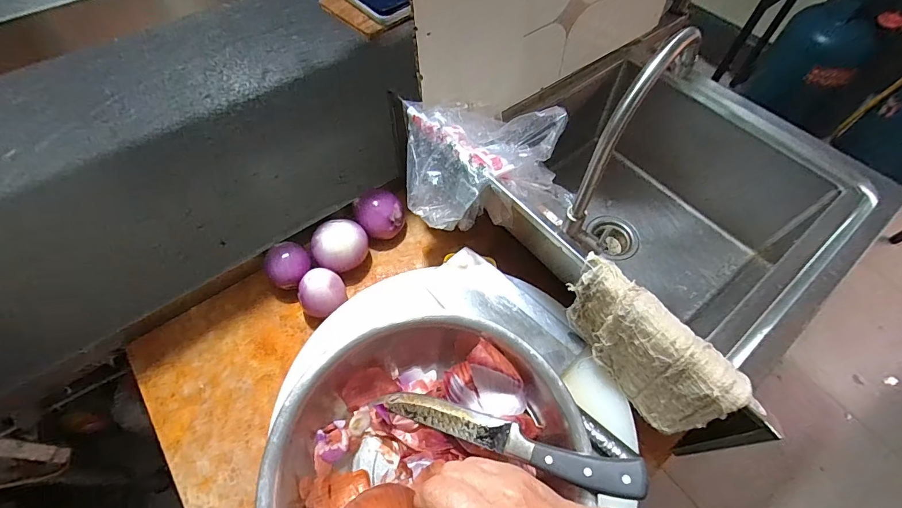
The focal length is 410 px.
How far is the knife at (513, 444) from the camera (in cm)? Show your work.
Opposite edges: (389, 394), (645, 496)
Physical span across the view ≈ 27.2 cm
Span in the image = √((645 − 389)² + (496 − 394)²) = 276 px
Depth = focal length × physical span ÷ span in the image = 410 × 27.2 ÷ 276 = 40.4 cm
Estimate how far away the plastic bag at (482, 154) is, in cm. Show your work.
Opposite edges: (407, 197), (572, 197)
Physical span across the view ≈ 23.1 cm
Span in the image = 572 − 407 = 165 px
Depth = focal length × physical span ÷ span in the image = 410 × 23.1 ÷ 165 = 57.4 cm
